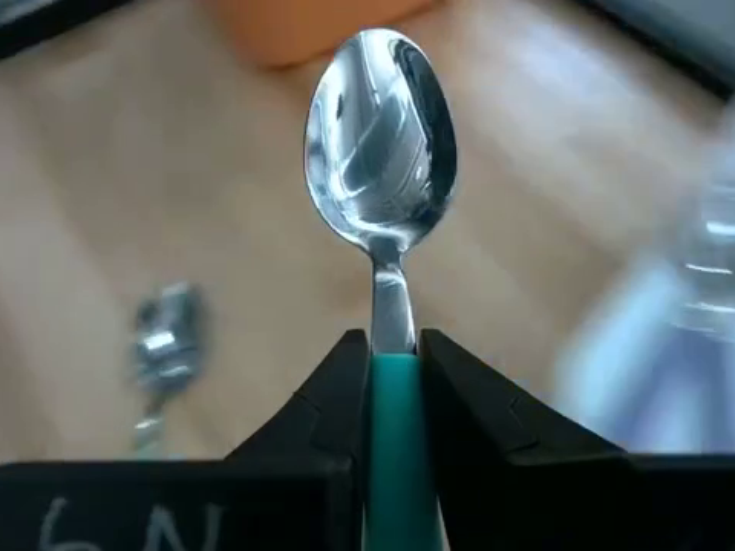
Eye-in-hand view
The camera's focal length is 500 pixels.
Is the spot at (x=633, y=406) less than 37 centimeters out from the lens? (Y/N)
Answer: Y
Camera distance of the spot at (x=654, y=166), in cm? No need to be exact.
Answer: That's 28 centimeters.
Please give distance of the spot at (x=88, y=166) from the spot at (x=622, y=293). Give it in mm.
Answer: I get 304 millimeters.
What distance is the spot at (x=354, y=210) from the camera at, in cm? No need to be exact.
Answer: Close to 12 centimeters.
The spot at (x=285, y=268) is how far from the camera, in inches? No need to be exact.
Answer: Roughly 10 inches from the viewpoint.
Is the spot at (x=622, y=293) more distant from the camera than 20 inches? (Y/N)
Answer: N
